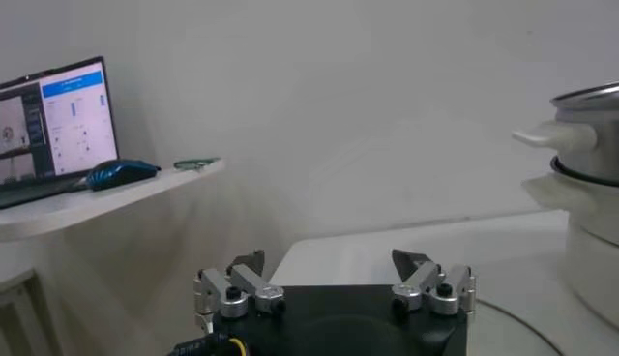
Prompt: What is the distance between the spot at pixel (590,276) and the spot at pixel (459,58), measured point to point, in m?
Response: 0.409m

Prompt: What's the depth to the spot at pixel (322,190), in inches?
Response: 26.9in

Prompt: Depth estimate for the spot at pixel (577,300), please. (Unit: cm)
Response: 34.6cm

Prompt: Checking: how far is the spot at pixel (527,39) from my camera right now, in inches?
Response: 21.4in

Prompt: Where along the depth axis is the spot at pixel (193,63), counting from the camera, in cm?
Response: 68.8cm

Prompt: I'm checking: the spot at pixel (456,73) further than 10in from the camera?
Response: yes

